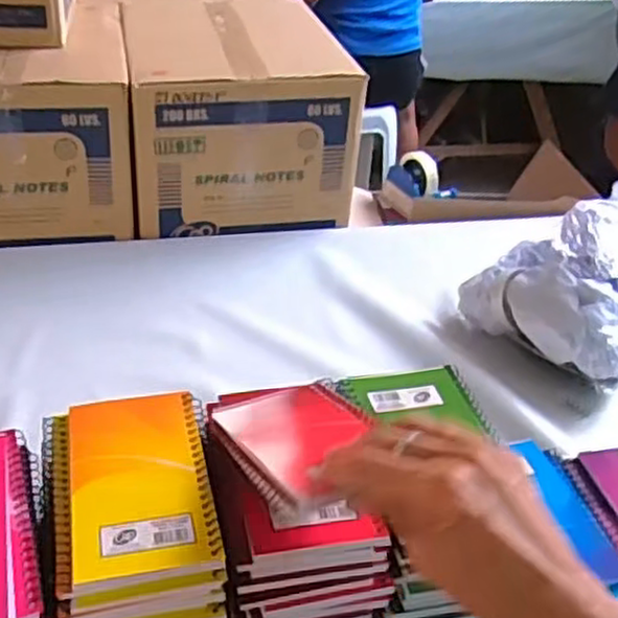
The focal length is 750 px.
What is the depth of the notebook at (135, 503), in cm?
44.1
